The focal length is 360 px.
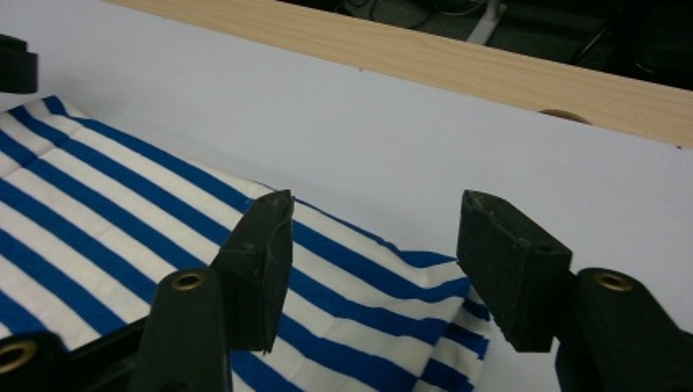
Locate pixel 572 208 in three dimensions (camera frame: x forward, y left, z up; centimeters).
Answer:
(18.4, -11.8, -0.7)

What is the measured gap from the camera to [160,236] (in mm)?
180

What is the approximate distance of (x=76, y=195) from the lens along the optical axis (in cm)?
19.5

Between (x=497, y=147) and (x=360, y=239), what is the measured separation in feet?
0.337

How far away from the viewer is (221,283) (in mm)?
65

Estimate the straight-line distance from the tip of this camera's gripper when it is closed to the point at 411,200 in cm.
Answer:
8.4

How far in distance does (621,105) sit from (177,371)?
1.064 ft

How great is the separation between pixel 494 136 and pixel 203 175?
0.173 metres

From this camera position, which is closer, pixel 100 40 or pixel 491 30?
pixel 100 40

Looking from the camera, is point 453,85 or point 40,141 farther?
point 453,85

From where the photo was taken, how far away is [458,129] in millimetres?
221

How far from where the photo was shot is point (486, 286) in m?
0.085

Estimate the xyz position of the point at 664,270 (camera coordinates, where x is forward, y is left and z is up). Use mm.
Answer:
(162, -147, -34)

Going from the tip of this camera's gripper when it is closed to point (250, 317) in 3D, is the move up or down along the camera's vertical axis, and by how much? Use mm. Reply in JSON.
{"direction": "down", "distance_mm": 18}

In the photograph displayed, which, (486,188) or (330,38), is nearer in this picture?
(486,188)

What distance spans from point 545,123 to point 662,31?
2.219 ft

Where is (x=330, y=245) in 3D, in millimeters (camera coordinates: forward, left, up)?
(175, 7, -25)

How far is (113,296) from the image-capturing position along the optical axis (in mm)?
162

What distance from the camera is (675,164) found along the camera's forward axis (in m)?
0.196

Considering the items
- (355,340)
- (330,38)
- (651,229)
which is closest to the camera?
(355,340)

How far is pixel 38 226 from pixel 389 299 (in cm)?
18.5

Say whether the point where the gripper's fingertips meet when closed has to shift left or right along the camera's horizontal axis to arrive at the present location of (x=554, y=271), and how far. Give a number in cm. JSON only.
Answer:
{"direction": "right", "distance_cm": 3.2}

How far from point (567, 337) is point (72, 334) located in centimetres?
18.2

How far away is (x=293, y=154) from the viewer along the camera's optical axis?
216mm

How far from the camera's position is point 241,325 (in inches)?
2.77

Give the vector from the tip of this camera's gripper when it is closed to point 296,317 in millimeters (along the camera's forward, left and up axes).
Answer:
(44, 31, -47)

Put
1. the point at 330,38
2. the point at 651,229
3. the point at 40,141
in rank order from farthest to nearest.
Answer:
the point at 330,38, the point at 40,141, the point at 651,229
